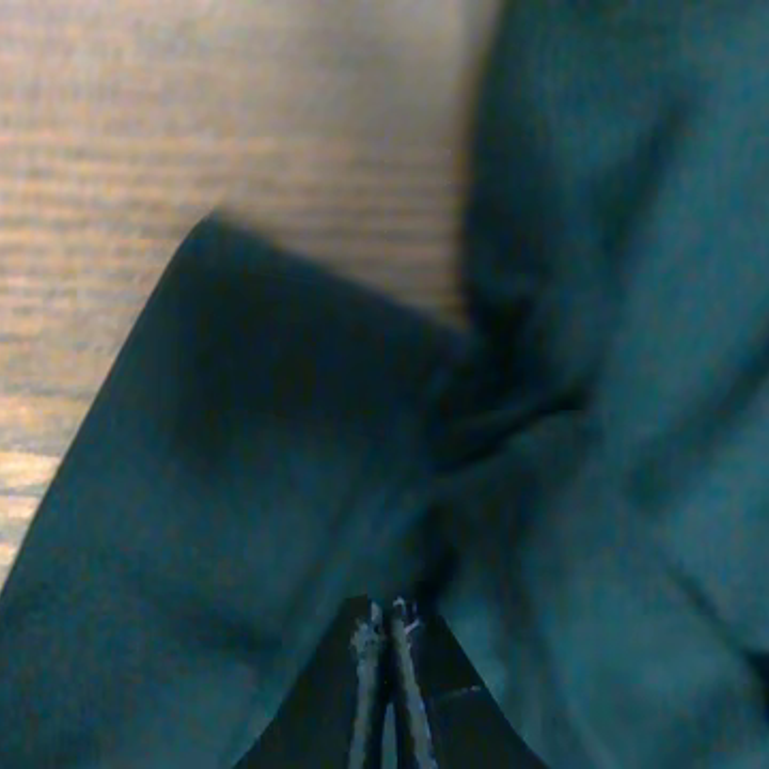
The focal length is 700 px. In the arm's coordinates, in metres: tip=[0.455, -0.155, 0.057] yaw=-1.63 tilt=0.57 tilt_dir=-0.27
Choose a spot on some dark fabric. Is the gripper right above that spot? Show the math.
Dark fabric: at (710, 479)
Going straight down, the gripper lands at: (347, 560)
Gap right in the picture ≈ 0.088 m
Gap up in the picture ≈ 0.019 m
Picture right, in the arm's axes = (cos(yaw), sin(yaw)) = (cos(-1.63), sin(-1.63)) = (-0.059, -0.998)
Picture up, in the arm's axes = (-sin(yaw), cos(yaw)) = (0.998, -0.059)
Move = gap right × picture right + gap up × picture up = 0.088 × (-0.059, -0.998) + 0.019 × (0.998, -0.059) = (0.014, -0.089) m
Goal = tip + move = (0.455, -0.155) + (0.014, -0.089) = (0.469, -0.244) m
Length of the move = √(0.014² + (-0.089)²) = 0.090 m
Lined up (within 0.02 m)? 0.090 ≥ 0.02, so no
